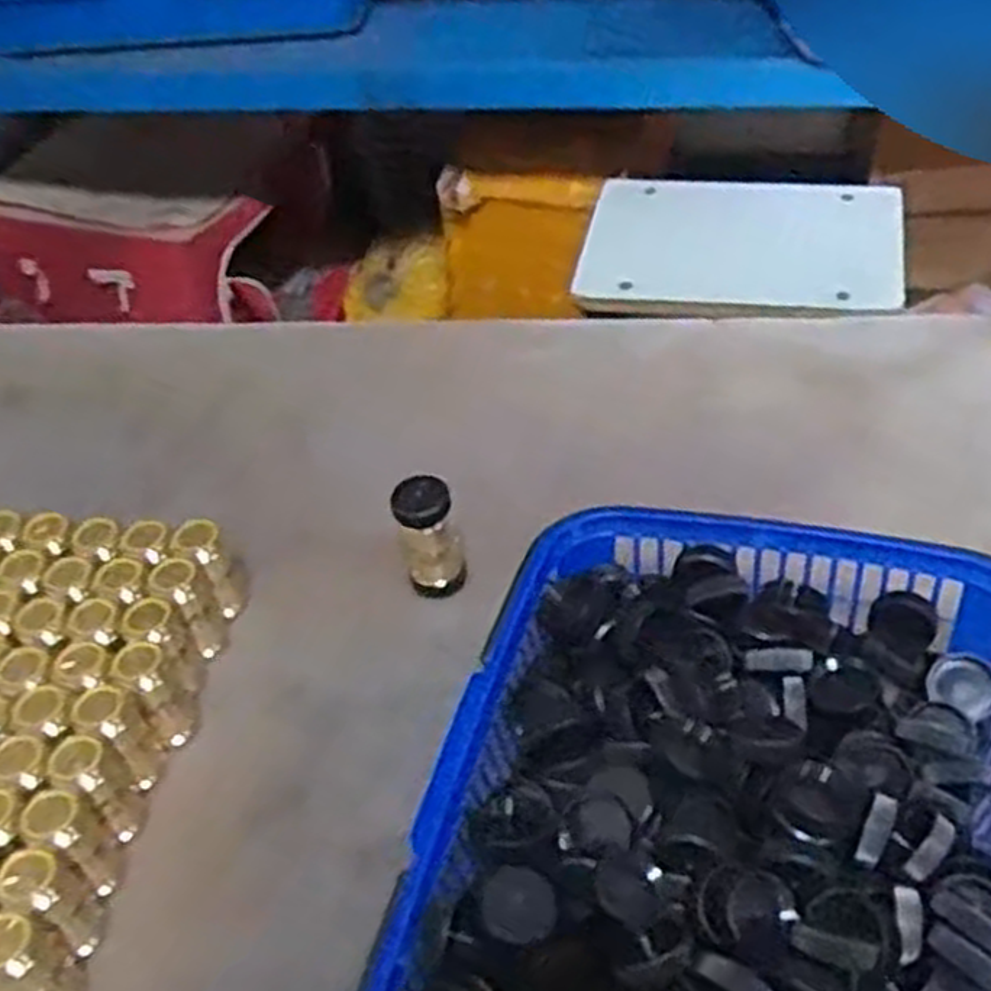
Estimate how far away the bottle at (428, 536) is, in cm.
67.2
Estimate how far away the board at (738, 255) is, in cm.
119.8
